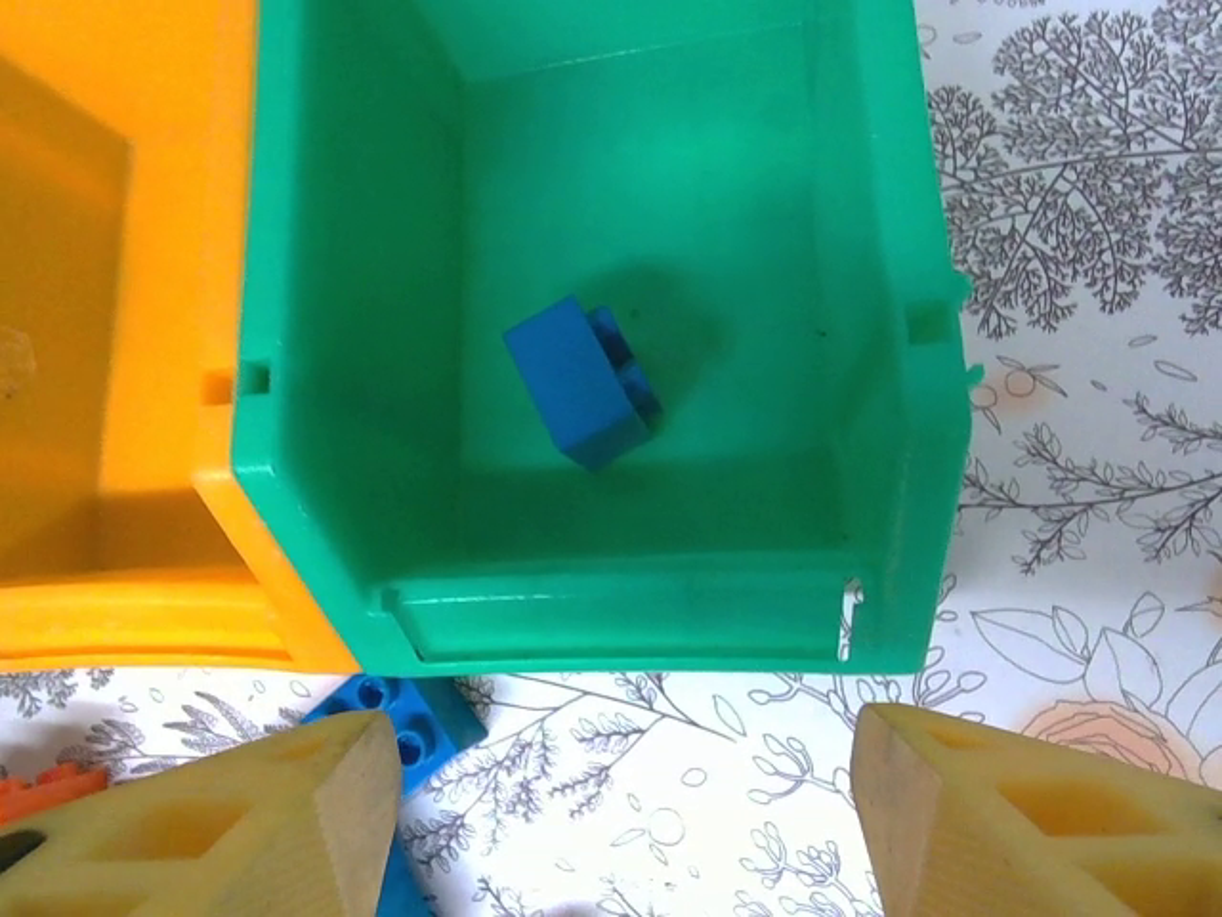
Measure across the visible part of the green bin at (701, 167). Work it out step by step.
Physical size ≈ 12.0 cm
Opposite edges: (241, 338), (959, 338)
Apparent size = 959 − 241 = 718 px
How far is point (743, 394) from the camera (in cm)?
19.0
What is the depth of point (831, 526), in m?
0.18
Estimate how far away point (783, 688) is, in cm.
18.0
